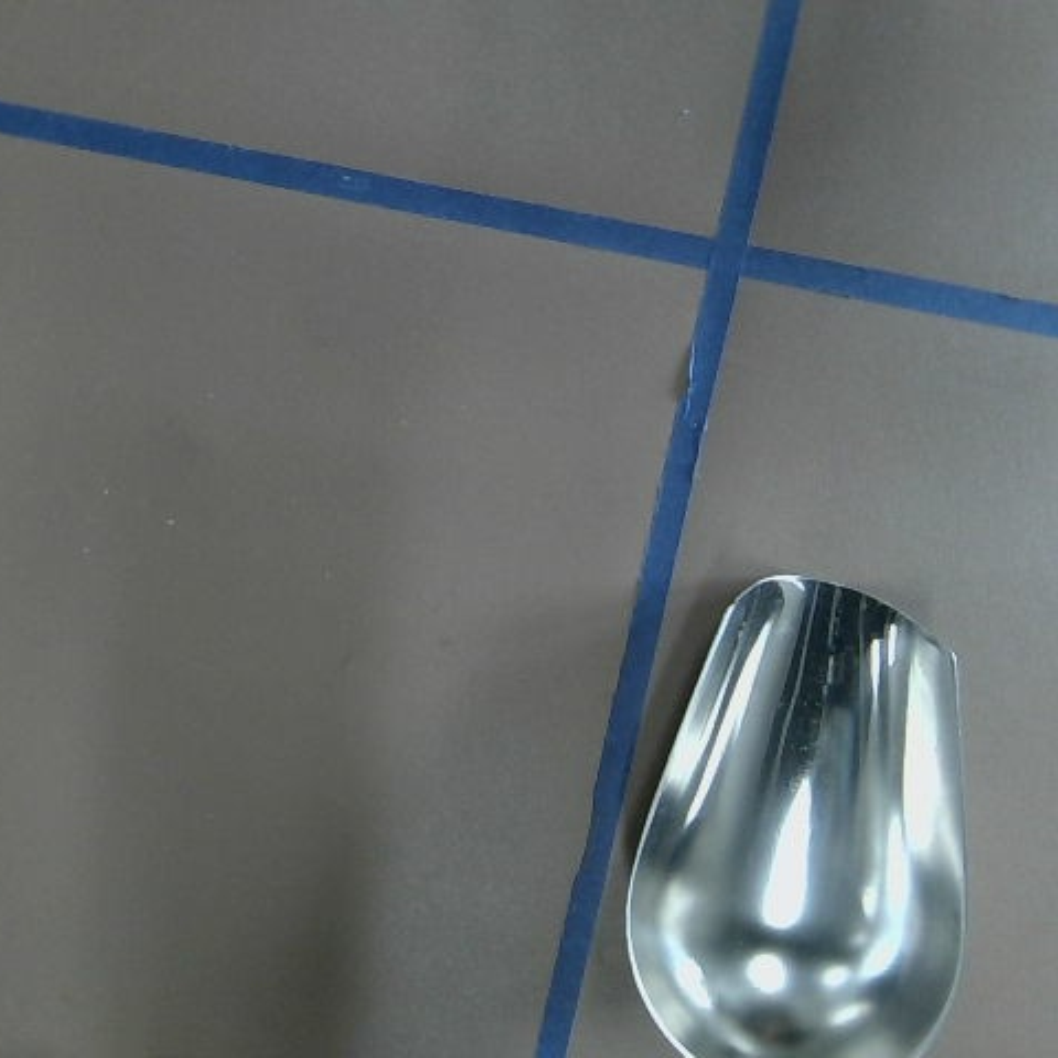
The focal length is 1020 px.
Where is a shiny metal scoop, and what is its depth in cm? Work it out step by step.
Position in the image: (794, 902)
Opposite edges: (651, 817), (962, 817)
Size in the image = 962 − 651 = 311 px
True size ≈ 9.3 cm
Depth = focal length × true size ÷ size in the image = 1020 × 9.3 ÷ 311 = 30.5 cm
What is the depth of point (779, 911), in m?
0.311
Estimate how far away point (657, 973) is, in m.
0.307
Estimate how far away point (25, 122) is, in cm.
32.7
